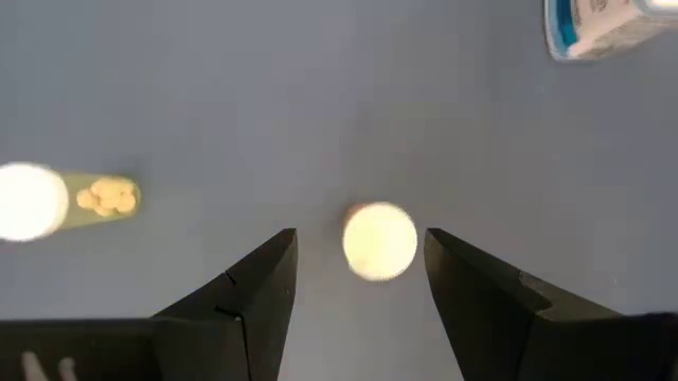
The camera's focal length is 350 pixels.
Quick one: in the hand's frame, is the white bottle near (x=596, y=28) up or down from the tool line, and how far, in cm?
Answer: up by 6.9
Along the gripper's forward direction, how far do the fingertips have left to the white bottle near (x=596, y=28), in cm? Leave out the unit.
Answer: 7.0
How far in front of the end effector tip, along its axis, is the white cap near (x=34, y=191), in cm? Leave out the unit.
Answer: 1.6
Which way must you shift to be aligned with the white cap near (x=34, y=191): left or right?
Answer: left
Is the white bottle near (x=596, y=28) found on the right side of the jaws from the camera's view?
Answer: yes
